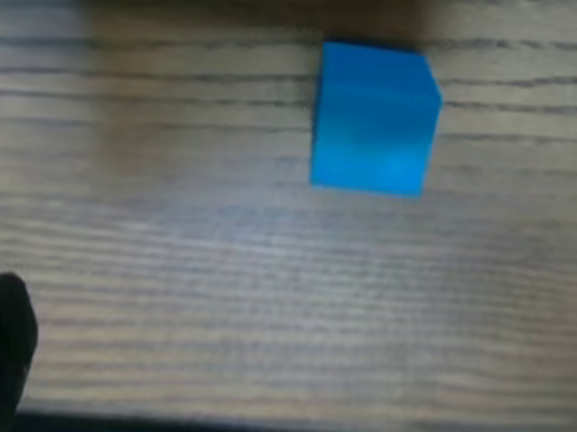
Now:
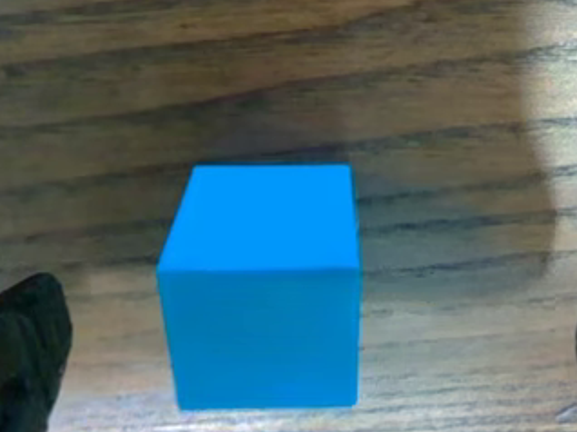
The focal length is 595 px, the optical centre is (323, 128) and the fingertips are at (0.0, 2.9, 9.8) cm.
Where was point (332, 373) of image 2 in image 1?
[409, 170]
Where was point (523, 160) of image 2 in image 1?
[535, 69]
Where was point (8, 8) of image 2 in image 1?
out of view
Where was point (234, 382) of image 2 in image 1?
[353, 166]
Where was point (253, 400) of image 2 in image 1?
[361, 180]
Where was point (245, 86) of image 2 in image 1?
out of view
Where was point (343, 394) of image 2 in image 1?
[413, 186]
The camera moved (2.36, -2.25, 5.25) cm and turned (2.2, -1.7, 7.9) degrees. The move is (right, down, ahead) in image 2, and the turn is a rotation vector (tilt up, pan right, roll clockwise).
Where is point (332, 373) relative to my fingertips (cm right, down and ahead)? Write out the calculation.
In image 1: (409, 170)
Lens distortion: small
Without the rotation = (409, 170) rotated by (-2.2, 1.7, -7.9) degrees = (434, 180)
Shift in y = 180 − 373 = -193 px
Pixels from centre = 180 − 128 = 52 px
Depth = (focal length × move down − pixels from centre × move ahead) / shift = (595 × (-2.25) − 52 × 5.25) / (-193) = (-1338.75 − 273) / (-193) = -1611.75 / (-193) = 8.4 cm
Right of the camera = (x − centre x) × depth / focal length = (332 − 323) × 8.4 / 595 = 0.1 cm
Down from the camera = (y − centre y) × depth / focal length = (373 − 128) × 8.4 / 595 = 3.5 cm
From the fingertips = (right, down, depth) − fingertips = (0.1, 3.5, 8.4) − (0.0, 2.9, 9.8) = (0.1, 0.6, -1.4) cm
Is that point where the fingertips would close? yes
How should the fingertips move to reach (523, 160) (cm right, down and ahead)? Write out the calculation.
In image 1: (535, 69)
Lens distortion: small
Without the rotation = (535, 69) rotated by (-2.2, 1.7, -7.9) degrees = (545, 61)
Shift in y = 61 − 160 = -99 px
Pixels from centre = 61 − 128 = -67 px
Depth = (focal length × move down − pixels from centre × move ahead) / shift = (595 × (-2.25) − (-67) × 5.25) / (-99) = (-1338.75 − (-351.75)) / (-99) = -987 / (-99) = 10.0 cm
Right of the camera = (x − centre x) × depth / focal length = (523 − 323) × 10.0 / 595 = 3.4 cm
Down from the camera = (y − centre y) × depth / focal length = (160 − 128) × 10.0 / 595 = 0.5 cm
From the fingertips = (right, down, depth) − fingertips = (3.4, 0.5, 10.0) − (0.0, 2.9, 9.8) = (3.4, -2.4, 0.2) cm
Is that point where the fingertips would close? no
